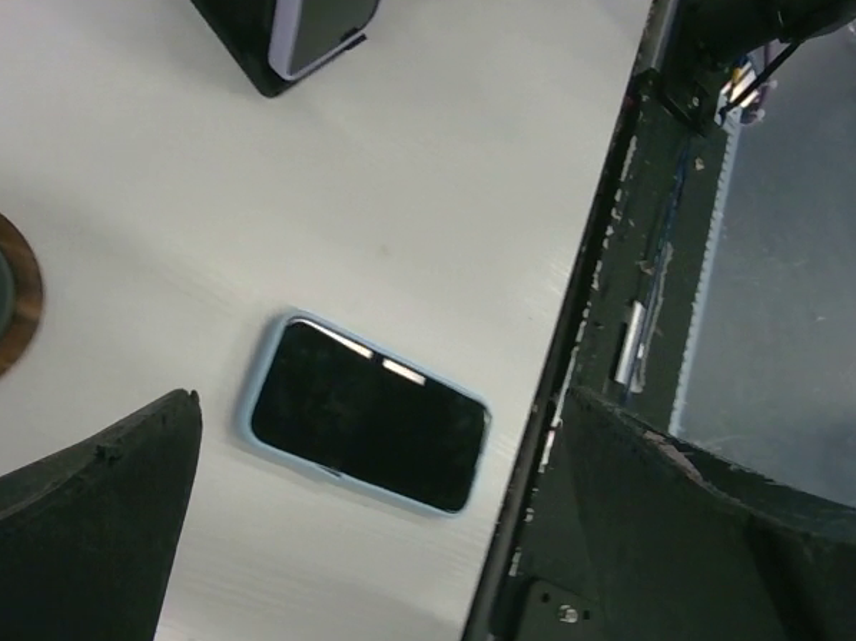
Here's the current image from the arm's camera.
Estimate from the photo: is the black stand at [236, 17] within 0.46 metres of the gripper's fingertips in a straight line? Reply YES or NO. YES.
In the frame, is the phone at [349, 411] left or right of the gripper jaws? left
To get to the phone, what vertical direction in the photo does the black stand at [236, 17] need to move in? down
